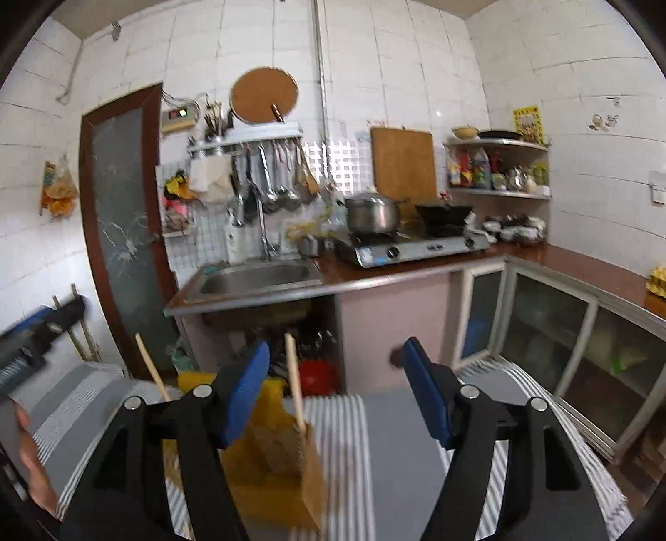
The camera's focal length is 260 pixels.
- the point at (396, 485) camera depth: 21.4 centimeters
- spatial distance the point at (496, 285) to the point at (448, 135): 105.2 centimeters
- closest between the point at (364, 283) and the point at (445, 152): The point at (364, 283)
